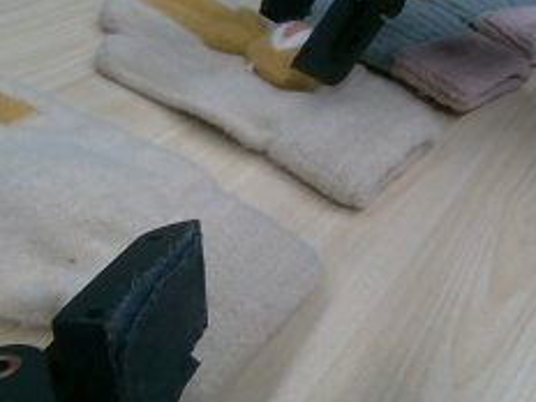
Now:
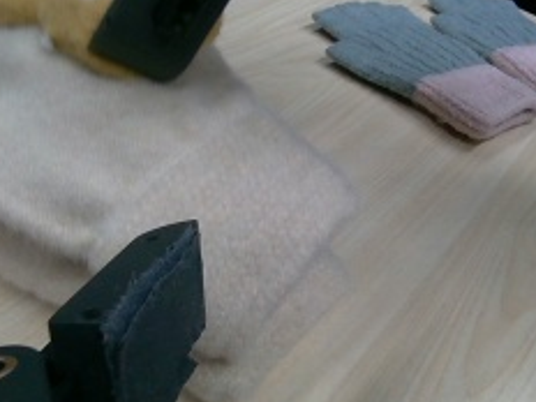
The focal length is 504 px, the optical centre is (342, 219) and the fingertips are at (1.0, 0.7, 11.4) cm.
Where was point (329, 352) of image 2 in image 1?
[305, 349]
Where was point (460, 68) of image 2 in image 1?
[441, 36]
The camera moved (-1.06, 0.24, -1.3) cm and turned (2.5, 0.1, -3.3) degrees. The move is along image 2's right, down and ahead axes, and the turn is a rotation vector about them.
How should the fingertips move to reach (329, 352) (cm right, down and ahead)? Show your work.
In image 1: (305, 349)
Lens distortion: small
With the camera's turn undone = (305, 349) rotated by (-2.5, -0.1, 3.3) degrees = (296, 370)
Parallax in x = 296 − 329 = -33 px
Pixels from centre = 296 − 342 = -46 px
Depth = (focal length × move right − pixels from centre × move ahead) ÷ parallax = (504 × (-1.06) − (-46) × (-1.3)) ÷ (-33) = (-534.24 − 59.8) ÷ (-33) = -594.04 ÷ (-33) = 18.0 cm
Right of the camera = (x − centre x) × depth ÷ focal length = (329 − 342) × 18.0 ÷ 504 = -0.5 cm
Down from the camera = (y − centre y) × depth ÷ focal length = (352 − 219) × 18.0 ÷ 504 = 4.8 cm
From the fingertips = (right, down, depth) − fingertips = (-0.5, 4.8, 18.0) − (1.0, 0.7, 11.4) = (-1.5, 4.1, 6.6) cm
If I closed now, would that point be between the fingertips? no
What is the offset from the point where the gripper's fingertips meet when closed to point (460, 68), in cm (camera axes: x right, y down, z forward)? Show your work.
In image 1: (441, 36)
Lens distortion: small
With the camera's turn undone = (441, 36) rotated by (-2.5, -0.1, 3.3) degrees = (448, 66)
Parallax in x = 448 − 460 = -12 px
Pixels from centre = 448 − 342 = 106 px
Depth = (focal length × move right − pixels from centre × move ahead) ÷ parallax = (504 × (-1.06) − 106 × (-1.3)) ÷ (-12) = (-534.24 − (-137.8)) ÷ (-12) = -396.44 ÷ (-12) = 33.0 cm
Right of the camera = (x − centre x) × depth ÷ focal length = (460 − 342) × 33.0 ÷ 504 = 7.7 cm
Down from the camera = (y − centre y) × depth ÷ focal length = (68 − 219) × 33.0 ÷ 504 = -9.9 cm
From the fingertips = (right, down, depth) − fingertips = (7.7, -9.9, 33.0) − (1.0, 0.7, 11.4) = (6.7, -10.6, 21.6) cm
If I closed now, would that point be between the fingertips? no
